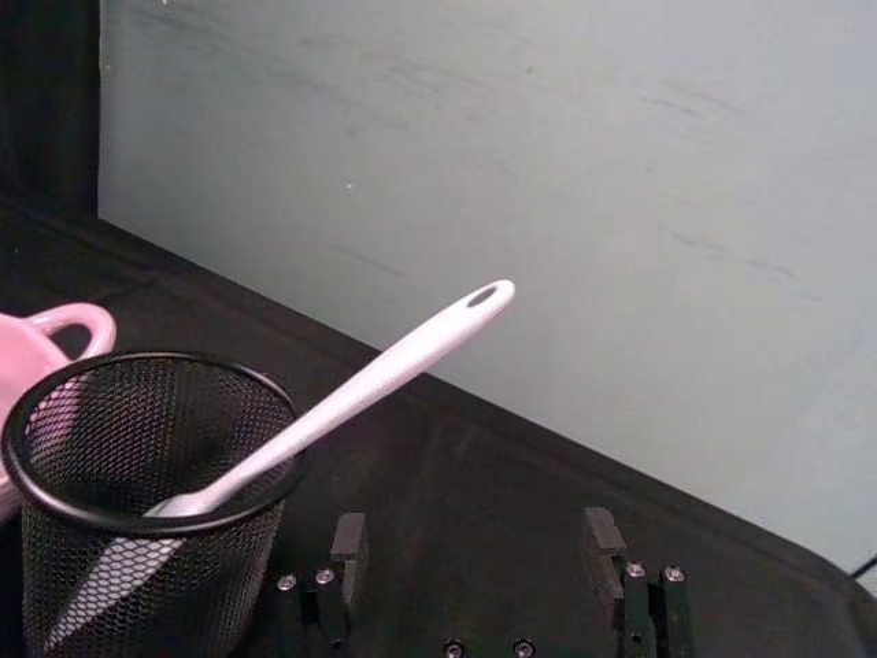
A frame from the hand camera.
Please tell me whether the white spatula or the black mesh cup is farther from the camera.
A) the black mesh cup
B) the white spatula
A

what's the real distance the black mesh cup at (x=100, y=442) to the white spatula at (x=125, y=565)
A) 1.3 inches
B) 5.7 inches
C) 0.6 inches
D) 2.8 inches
D

